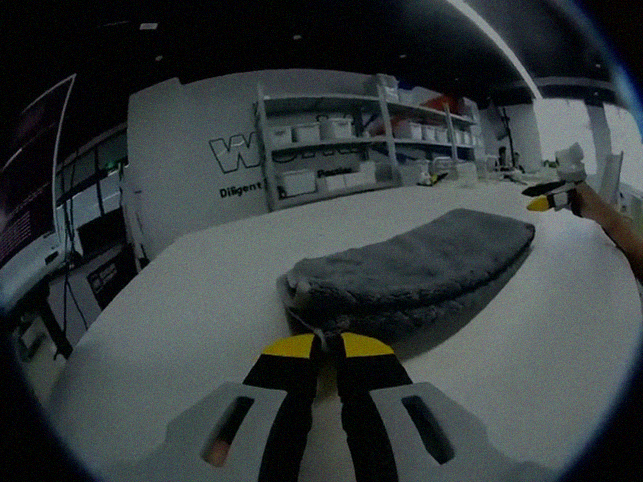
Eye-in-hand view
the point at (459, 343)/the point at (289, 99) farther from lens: point at (289, 99)
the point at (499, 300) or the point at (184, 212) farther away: point at (184, 212)
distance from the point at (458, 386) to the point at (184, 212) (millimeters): 2718
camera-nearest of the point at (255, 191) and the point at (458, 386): point at (458, 386)
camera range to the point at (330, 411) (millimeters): 93
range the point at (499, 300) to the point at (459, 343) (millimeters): 73
